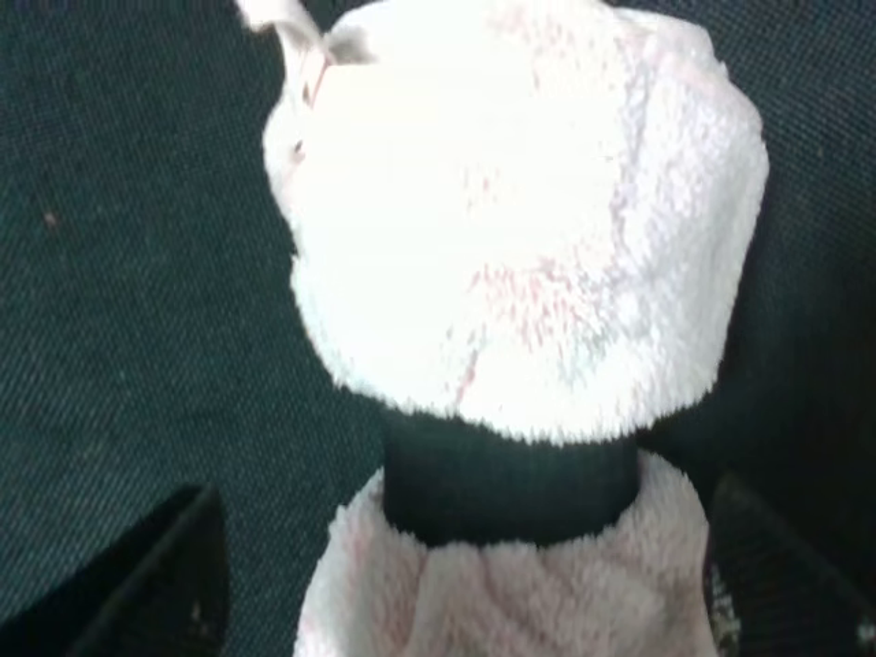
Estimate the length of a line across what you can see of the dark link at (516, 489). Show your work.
Actual size: about 4.8 cm
Endpoints: (385, 475), (630, 502)
Size in the image = sqrt((630 - 385)^2 + (502 - 475)^2) = 246 px
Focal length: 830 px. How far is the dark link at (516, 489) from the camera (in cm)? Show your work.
Depth = focal length * actual size / size in the image = 830 * 4.8 / 246 = 16.2 cm
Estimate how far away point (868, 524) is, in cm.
21.6
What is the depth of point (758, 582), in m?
0.098
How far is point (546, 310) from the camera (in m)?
0.136
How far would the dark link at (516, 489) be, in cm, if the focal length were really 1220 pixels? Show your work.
Depth = focal length * actual size / size in the image = 1220 * 4.8 / 246 = 23.8 cm
